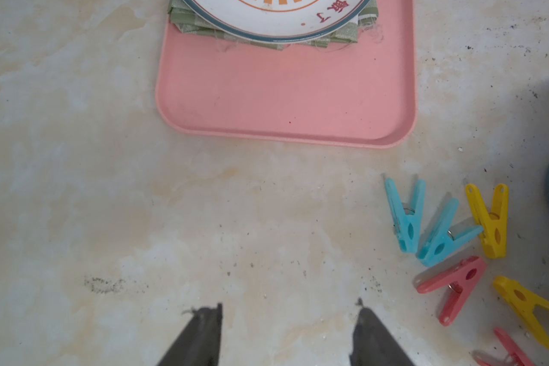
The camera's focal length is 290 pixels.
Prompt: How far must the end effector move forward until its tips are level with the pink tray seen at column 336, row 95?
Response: 18.3 centimetres

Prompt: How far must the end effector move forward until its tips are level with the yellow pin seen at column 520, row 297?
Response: 8.6 centimetres

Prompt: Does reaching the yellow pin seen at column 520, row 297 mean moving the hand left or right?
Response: right

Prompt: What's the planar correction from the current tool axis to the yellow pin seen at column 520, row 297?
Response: right by 18.6 centimetres and down by 10.4 centimetres

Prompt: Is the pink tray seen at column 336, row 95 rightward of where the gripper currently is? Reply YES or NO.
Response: YES

